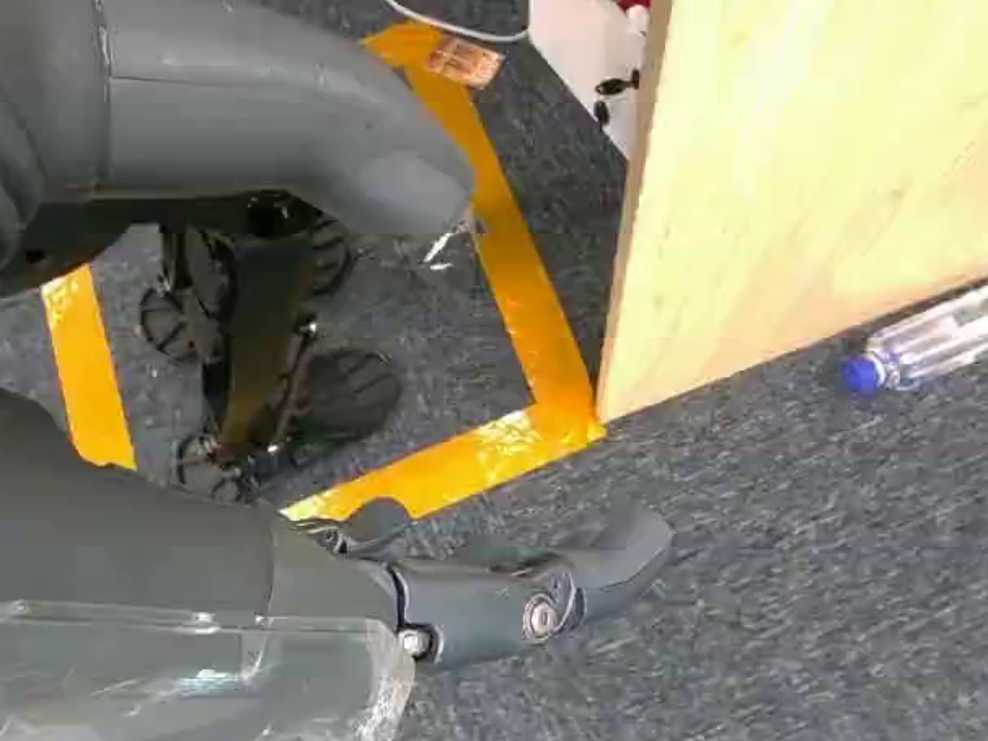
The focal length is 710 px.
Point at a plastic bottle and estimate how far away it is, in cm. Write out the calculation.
Location: (975, 325)
Edge pixels: (955, 298), (979, 357)
Apparent size = √((979 − 955)² + (357 − 298)²) = 64 px
Real size ≈ 6.2 cm
Distance from the camera = focal length × real size ÷ apparent size = 710 × 6.2 ÷ 64 = 68.8 cm
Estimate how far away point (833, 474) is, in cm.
69.4
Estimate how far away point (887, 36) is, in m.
0.299
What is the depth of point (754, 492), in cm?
69.7
